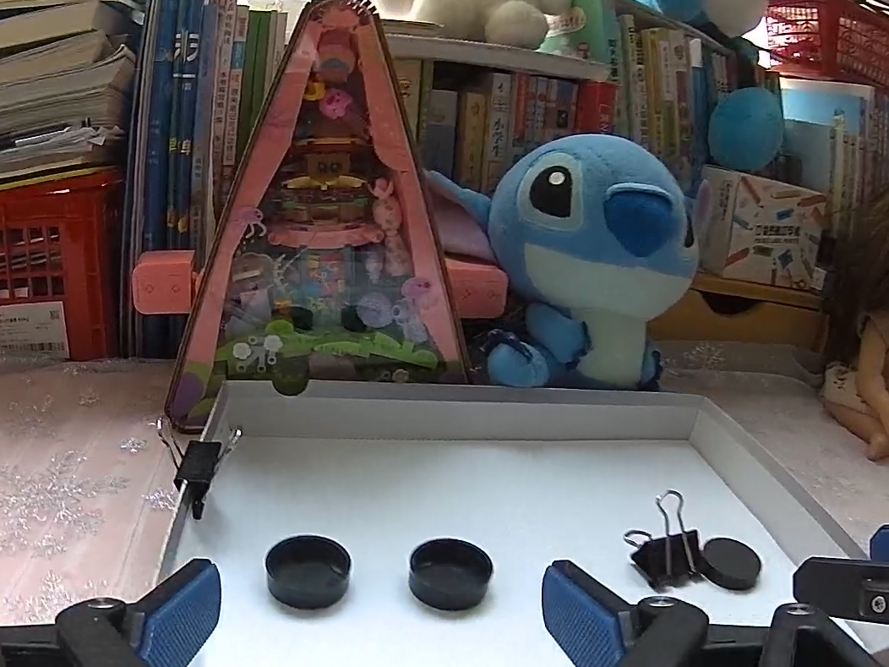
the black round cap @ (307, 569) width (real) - 33mm
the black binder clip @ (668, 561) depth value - 261mm
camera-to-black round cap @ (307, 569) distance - 247mm
